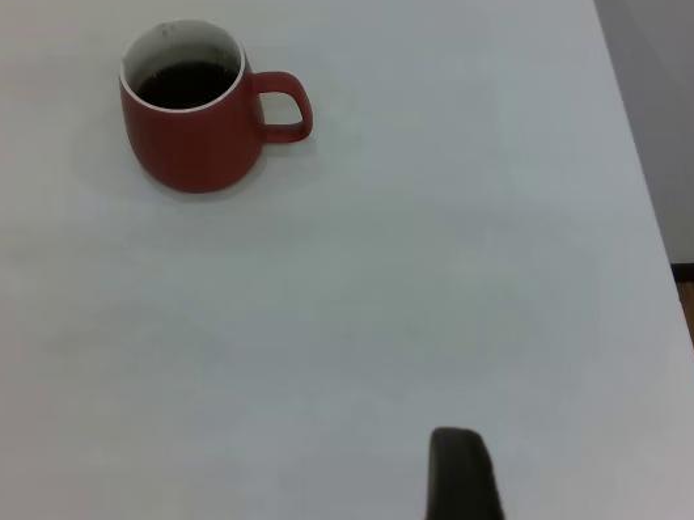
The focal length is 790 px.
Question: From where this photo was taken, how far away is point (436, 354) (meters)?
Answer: The camera is 0.515 m from point (436, 354).

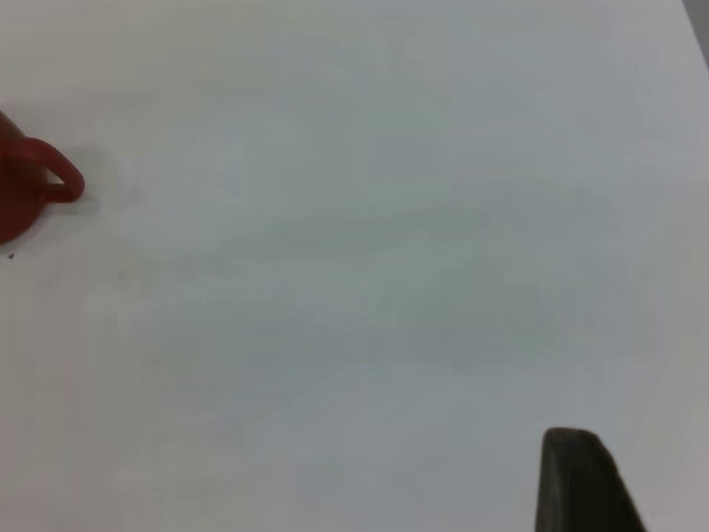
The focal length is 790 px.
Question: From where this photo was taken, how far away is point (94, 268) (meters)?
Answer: The camera is 0.565 m from point (94, 268).

